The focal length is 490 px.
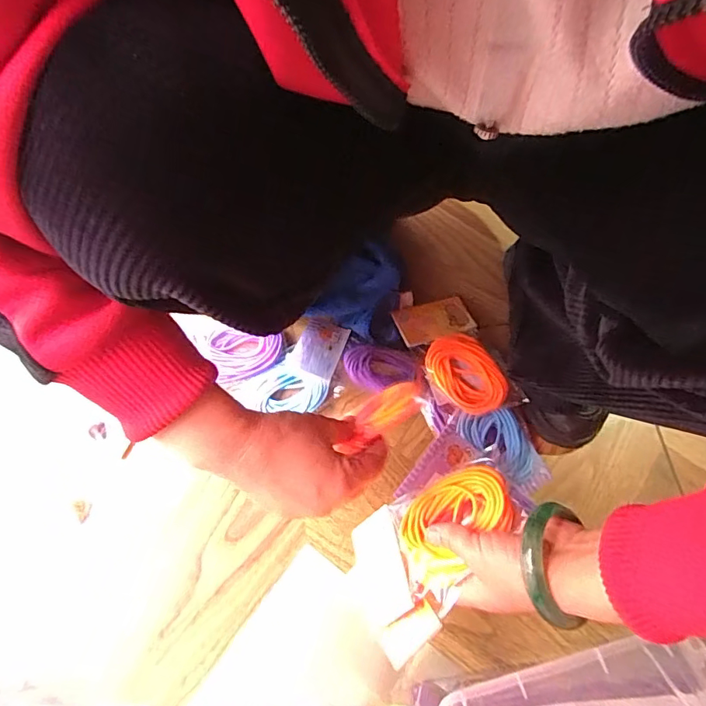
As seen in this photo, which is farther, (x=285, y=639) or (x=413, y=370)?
(x=413, y=370)

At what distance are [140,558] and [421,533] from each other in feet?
0.917

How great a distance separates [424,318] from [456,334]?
0.042m

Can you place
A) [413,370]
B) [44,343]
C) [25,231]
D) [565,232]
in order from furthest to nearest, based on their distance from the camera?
[413,370], [565,232], [44,343], [25,231]

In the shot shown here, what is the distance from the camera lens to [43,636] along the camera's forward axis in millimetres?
451

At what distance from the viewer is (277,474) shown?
0.322 meters

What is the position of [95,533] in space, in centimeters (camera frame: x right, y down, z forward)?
(-25.5, 17.8, 48.5)

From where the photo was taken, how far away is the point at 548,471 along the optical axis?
1.692ft

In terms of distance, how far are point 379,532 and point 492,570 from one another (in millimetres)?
135

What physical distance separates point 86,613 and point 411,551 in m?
0.317

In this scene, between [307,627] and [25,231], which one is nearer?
[25,231]

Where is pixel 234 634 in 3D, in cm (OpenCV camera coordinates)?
(-11.1, 26.3, 45.7)

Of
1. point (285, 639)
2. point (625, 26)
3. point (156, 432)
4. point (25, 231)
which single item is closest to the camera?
point (625, 26)

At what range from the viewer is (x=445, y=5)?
187 millimetres

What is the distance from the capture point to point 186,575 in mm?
472

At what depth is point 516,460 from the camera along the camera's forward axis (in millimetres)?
503

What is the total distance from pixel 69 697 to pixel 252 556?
19.0 cm

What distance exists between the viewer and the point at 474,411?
1.624 feet

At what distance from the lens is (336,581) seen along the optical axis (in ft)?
1.550

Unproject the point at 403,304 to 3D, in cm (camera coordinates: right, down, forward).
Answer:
(5.9, -5.6, 56.9)

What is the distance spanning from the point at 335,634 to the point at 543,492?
252 mm

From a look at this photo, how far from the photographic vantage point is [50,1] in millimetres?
175

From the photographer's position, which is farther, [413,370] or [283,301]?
[413,370]
